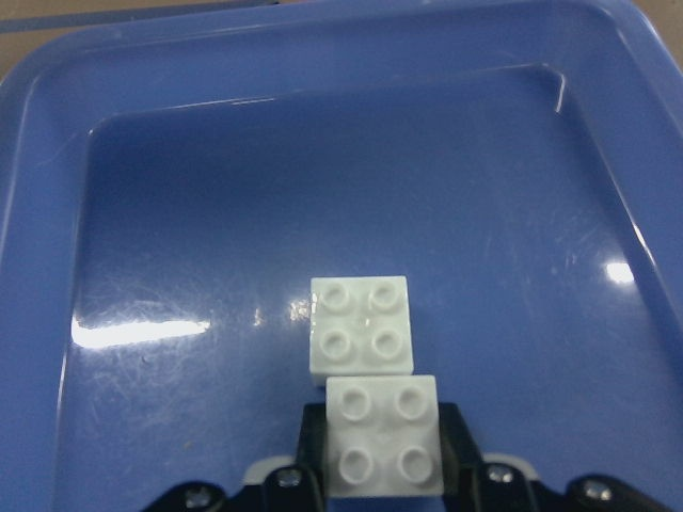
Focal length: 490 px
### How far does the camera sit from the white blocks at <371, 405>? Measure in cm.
14.2 cm

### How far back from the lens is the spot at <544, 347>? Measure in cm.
17.3 cm

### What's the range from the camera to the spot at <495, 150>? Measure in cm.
21.1 cm

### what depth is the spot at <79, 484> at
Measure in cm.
15.7 cm

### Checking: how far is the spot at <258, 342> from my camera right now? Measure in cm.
17.6 cm

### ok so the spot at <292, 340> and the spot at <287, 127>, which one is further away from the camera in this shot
the spot at <287, 127>

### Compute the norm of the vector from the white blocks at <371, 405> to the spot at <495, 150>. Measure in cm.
12.5 cm

